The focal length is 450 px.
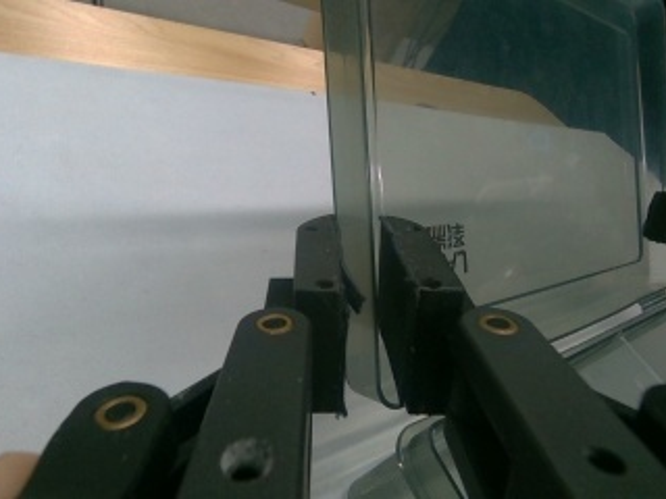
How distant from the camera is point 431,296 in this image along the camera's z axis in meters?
0.08

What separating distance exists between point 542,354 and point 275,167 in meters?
0.15

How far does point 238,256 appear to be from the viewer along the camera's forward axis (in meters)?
0.16

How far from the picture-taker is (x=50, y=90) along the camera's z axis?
170mm

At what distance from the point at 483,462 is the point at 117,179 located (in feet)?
0.47

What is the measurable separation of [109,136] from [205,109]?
52 mm

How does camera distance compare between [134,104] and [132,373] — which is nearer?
[132,373]

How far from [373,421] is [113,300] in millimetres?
85

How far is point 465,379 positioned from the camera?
0.07 m

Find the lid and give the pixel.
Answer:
(506, 177)

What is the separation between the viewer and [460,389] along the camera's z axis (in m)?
0.07

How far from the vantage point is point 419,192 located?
135mm

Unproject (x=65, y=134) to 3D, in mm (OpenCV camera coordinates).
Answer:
(-97, -42, 159)

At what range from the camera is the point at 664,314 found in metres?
0.20

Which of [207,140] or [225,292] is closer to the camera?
[225,292]

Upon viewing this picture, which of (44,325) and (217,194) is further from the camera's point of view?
(217,194)

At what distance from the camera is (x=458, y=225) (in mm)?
152

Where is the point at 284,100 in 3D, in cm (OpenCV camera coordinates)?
(-2.7, -8.1, 24.6)
